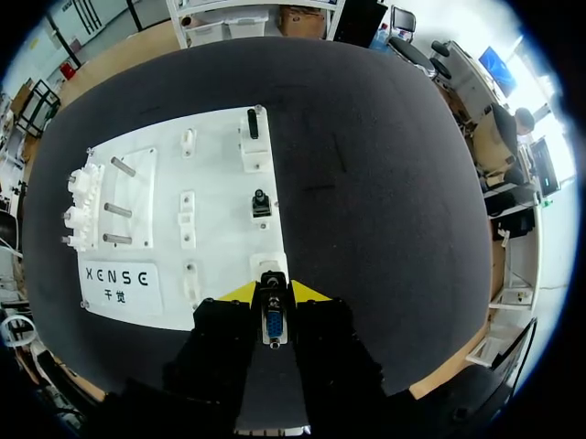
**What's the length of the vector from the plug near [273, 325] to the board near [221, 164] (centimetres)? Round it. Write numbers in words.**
Seventeen centimetres

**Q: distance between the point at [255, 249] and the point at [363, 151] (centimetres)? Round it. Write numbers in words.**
Eighteen centimetres

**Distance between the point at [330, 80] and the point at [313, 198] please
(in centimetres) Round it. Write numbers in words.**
Twenty-one centimetres

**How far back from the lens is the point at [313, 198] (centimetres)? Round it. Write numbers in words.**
Twenty-one centimetres

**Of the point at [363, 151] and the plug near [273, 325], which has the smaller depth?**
The plug near [273, 325]

